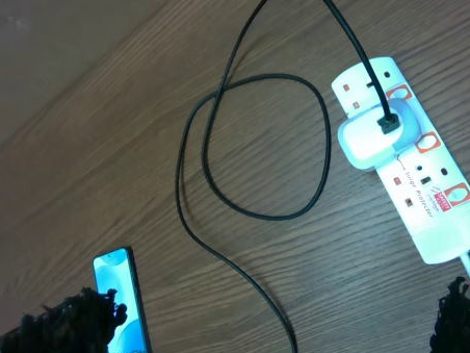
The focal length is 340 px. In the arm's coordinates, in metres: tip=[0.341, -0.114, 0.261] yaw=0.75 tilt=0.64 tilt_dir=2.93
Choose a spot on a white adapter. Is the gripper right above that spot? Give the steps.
White adapter: at (439, 207)
Spot straight below the gripper: (382, 240)
Gap right in the picture ≈ 0.053 m
Gap up in the picture ≈ 0.032 m
Picture right, in the arm's axes = (cos(yaw), sin(yaw)) = (cos(0.75), sin(0.75)) = (0.732, 0.682)
Picture up, in the arm's axes = (-sin(yaw), cos(yaw)) = (-0.682, 0.732)
Move = gap right × picture right + gap up × picture up = 0.053 × (0.732, 0.682) + 0.032 × (-0.682, 0.732) = (0.017, 0.060) m
Goal = tip + move = (0.341, -0.114) + (0.017, 0.060) = (0.358, -0.054) m
Distance to move = √(0.017² + 0.060²) = 0.062 m
Lined up (within 0.02 m)? 0.062 ≥ 0.02, so no
